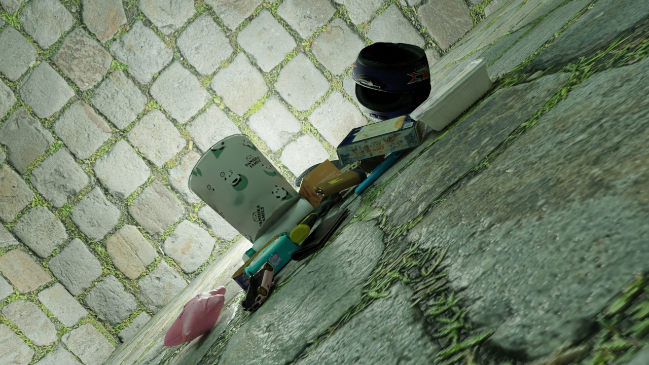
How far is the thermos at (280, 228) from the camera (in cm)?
120.2
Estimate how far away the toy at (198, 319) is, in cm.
103.4
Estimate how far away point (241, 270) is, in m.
1.074
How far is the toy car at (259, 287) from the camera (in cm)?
88.6
